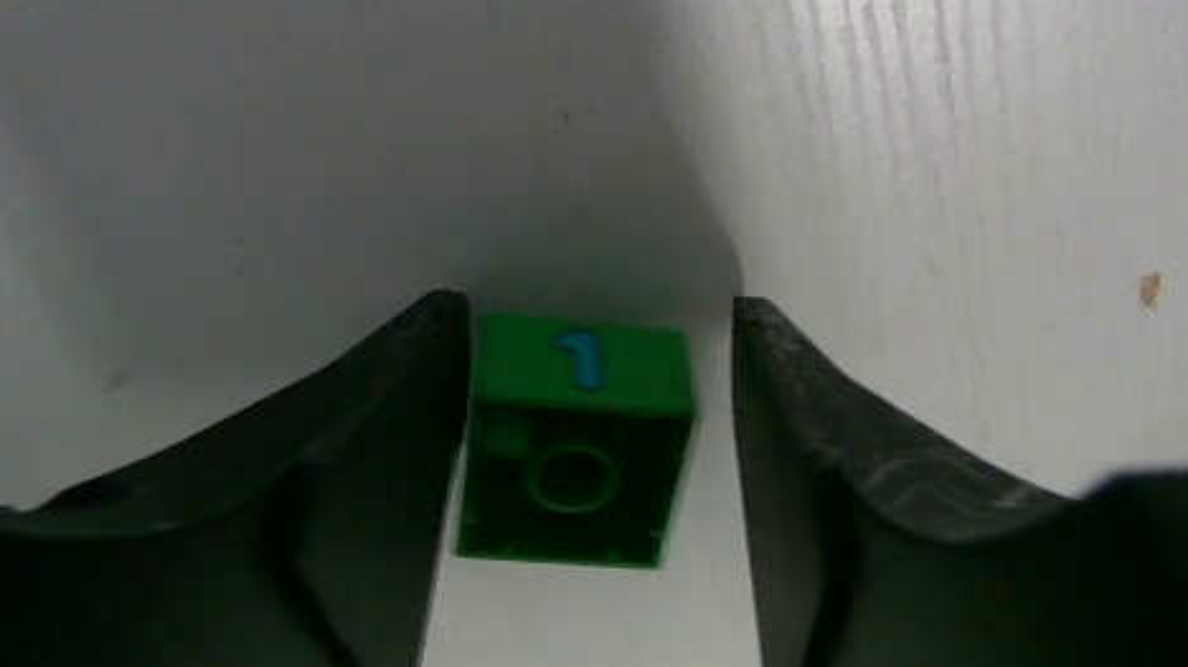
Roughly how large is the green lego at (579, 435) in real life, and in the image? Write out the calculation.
True span ~ 3.5 cm
Opposite edges: (568, 560), (590, 323)
Span in pixels = sqrt((590 - 568)**2 + (560 - 323)**2) = 238 px
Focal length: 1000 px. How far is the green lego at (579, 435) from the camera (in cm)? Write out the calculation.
Depth = focal length * true span / span in pixels = 1000 * 3.5 / 238 = 14.7 cm
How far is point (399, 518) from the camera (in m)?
0.11
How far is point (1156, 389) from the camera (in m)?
0.17
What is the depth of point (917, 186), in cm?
15.0
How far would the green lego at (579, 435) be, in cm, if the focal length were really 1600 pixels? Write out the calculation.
Depth = focal length * true span / span in pixels = 1600 * 3.5 / 238 = 23.5 cm
